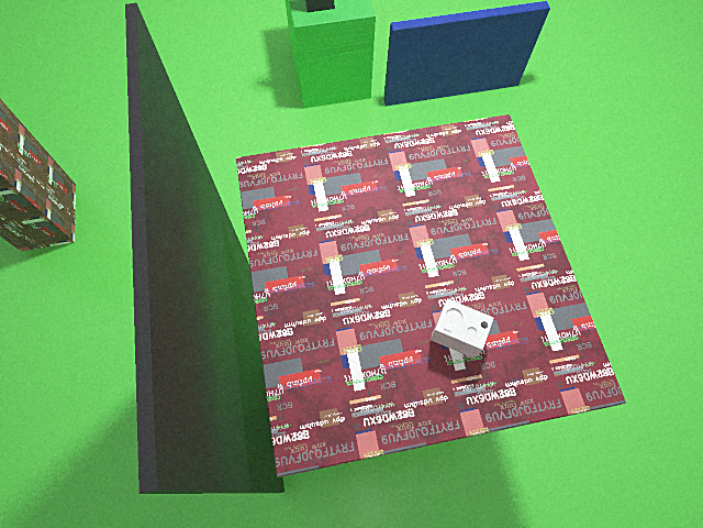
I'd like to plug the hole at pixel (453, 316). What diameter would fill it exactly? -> approx. 3.7 cm
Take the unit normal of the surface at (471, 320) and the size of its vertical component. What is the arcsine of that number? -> approx. 89 deg
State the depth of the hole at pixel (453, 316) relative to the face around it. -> approx. 0.5 cm
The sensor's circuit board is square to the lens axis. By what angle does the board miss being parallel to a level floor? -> approx. 24 deg
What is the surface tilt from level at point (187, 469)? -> approx. 90 deg
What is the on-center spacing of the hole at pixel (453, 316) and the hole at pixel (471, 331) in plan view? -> approx. 4.7 cm
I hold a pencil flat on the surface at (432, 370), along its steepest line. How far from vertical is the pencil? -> approx. 90 deg
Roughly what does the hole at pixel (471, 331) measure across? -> approx. 2.1 cm
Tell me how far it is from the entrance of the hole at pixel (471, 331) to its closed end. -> approx. 0.5 cm
